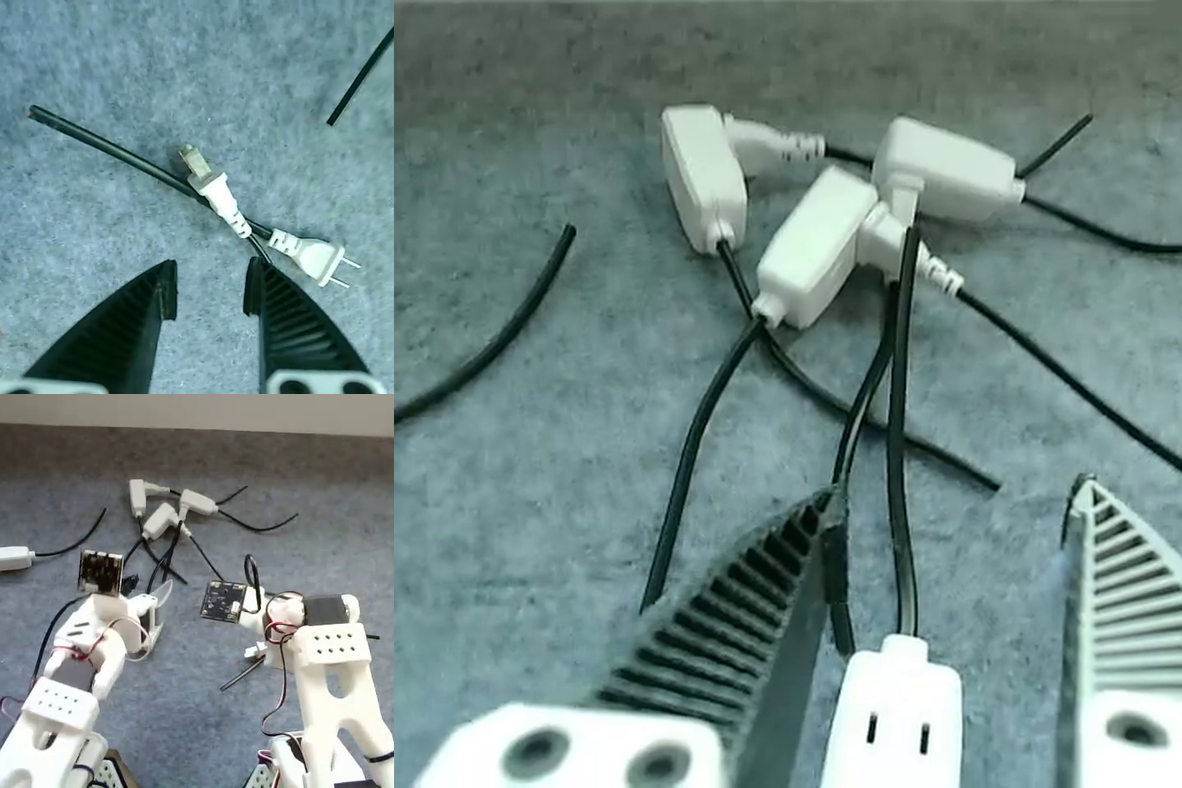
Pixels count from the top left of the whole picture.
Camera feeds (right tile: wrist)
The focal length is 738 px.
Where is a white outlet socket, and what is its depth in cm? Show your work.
Pixel: (895, 733)
Endpoints: (836, 710), (960, 710)
Size in pixels = 960 - 836 = 124 px
Physical size ≈ 2.9 cm
Depth = focal length × physical size / size in pixels = 738 × 2.9 / 124 = 17.3 cm
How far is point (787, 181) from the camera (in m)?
0.296
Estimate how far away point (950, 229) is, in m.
0.293
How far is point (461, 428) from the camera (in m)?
0.224
